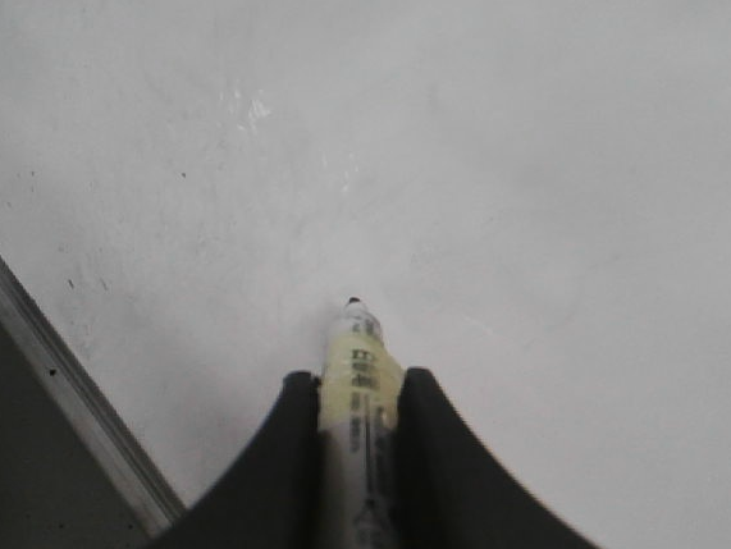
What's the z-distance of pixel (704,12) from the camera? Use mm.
188 mm.
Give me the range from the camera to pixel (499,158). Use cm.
20.9 cm.
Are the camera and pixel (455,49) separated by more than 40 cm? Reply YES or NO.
NO.
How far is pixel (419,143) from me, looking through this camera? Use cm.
22.0 cm.
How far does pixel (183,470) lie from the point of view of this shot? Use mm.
252 mm.
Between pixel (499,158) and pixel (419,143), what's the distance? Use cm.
2.9 cm.
